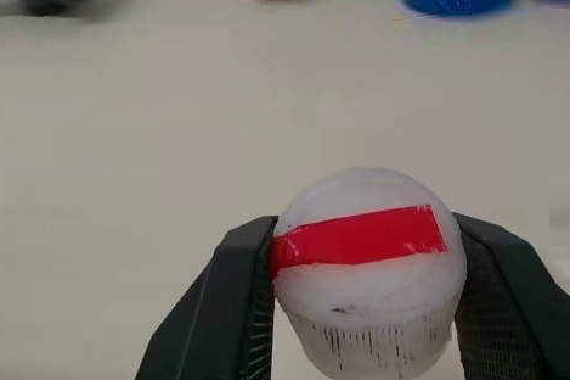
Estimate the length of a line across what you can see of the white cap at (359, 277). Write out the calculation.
Actual size ≈ 3.2 cm
Endpoints: (272, 277), (466, 277)
Apparent size = 466 - 272 = 194 px
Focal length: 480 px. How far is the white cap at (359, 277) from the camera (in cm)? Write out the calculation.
Distance from the camera = focal length × actual size / apparent size = 480 × 3.2 / 194 = 7.9 cm
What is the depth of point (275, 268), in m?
0.082
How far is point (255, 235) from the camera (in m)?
0.084
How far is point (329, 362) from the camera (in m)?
0.084
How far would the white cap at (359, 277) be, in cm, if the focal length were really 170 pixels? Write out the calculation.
Distance from the camera = focal length × actual size / apparent size = 170 × 3.2 / 194 = 2.8 cm
